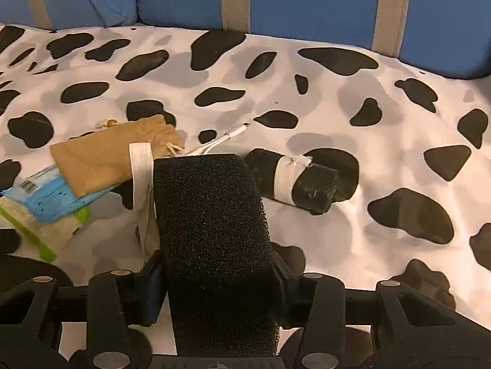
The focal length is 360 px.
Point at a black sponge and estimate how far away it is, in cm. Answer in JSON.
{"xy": [216, 248], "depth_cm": 11.3}
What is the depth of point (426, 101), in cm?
37.0
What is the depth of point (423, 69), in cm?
42.5
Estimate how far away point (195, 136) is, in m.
0.39
